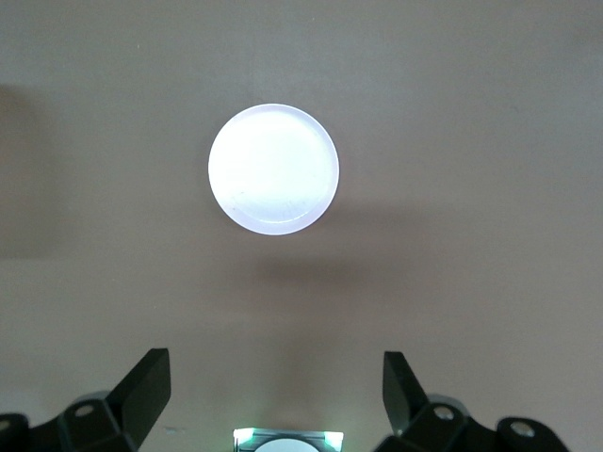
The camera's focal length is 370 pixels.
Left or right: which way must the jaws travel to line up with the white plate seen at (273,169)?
Left

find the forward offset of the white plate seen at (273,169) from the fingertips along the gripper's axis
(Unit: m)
0.38 meters

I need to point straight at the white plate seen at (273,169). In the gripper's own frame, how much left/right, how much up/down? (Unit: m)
0.03 meters left and 0.10 meters up

